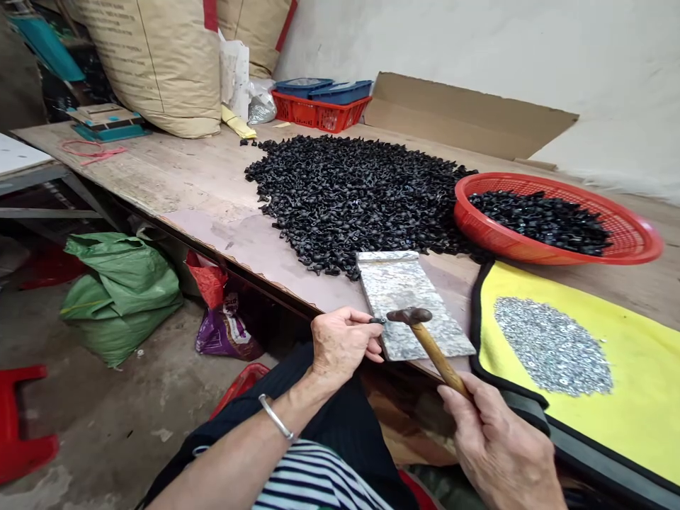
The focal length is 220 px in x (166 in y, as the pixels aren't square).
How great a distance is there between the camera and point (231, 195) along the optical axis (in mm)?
478

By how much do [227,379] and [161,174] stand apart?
0.97 meters

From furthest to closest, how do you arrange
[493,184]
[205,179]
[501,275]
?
1. [493,184]
2. [205,179]
3. [501,275]

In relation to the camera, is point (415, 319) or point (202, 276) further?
point (202, 276)

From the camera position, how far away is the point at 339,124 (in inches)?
32.23

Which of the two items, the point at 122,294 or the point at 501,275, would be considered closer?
the point at 501,275

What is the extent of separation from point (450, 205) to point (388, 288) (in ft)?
1.12

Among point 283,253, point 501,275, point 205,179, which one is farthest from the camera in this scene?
point 205,179

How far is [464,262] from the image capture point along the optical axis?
48.2 centimetres

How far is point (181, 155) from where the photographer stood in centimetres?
55.7

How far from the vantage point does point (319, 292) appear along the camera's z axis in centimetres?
35.4

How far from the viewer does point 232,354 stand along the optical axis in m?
0.77

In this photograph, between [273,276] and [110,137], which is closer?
[273,276]

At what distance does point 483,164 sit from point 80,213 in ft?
4.25

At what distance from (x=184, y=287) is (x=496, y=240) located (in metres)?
1.00

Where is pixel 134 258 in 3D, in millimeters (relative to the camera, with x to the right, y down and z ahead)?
(-572, 12, 514)

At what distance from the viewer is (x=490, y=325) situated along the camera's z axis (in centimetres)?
36.5

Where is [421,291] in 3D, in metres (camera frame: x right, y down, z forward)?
(0.120, 0.076, 0.386)

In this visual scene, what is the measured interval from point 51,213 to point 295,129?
88.1 cm

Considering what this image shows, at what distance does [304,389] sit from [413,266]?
0.29 metres

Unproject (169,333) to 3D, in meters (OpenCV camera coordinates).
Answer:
(-0.745, 0.463, 0.845)

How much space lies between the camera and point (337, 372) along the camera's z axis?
23.8 centimetres

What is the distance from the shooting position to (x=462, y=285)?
0.44 m
